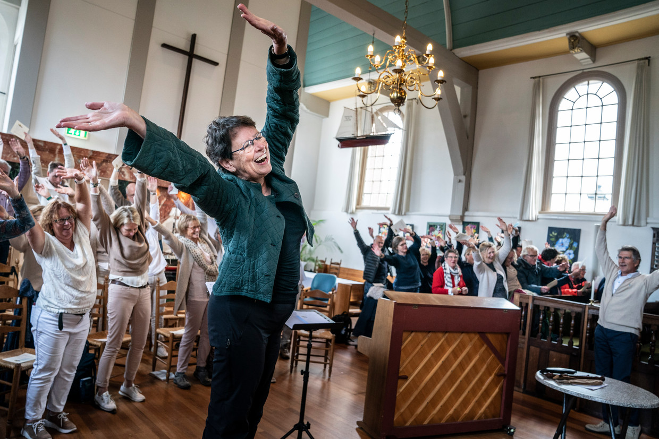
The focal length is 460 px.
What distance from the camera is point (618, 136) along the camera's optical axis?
319 inches

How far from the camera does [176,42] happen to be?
714 cm

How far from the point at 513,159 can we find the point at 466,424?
7.13m

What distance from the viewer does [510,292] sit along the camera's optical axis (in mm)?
5945

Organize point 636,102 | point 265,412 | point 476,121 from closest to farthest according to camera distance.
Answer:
point 265,412 → point 636,102 → point 476,121

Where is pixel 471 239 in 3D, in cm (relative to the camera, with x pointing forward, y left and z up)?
(552, -170, -24)

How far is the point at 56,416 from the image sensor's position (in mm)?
2875

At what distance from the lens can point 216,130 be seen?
1.32m

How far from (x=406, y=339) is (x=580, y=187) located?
6925 millimetres

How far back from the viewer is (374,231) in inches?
472

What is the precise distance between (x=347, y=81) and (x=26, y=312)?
398 inches

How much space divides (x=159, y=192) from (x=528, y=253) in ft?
18.7

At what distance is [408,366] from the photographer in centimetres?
325

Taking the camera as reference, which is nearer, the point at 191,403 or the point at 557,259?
the point at 191,403

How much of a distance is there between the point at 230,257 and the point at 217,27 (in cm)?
719

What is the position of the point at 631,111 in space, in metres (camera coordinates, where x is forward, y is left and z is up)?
(7.82, -5.15, 1.84)

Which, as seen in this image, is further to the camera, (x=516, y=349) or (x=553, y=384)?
(x=516, y=349)

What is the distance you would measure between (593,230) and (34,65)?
908 centimetres

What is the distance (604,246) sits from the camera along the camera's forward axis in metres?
4.27

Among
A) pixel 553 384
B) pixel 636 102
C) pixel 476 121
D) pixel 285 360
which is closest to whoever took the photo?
pixel 553 384

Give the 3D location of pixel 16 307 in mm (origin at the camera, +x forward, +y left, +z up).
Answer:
(3062, 2090, -586)

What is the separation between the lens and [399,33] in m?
7.78
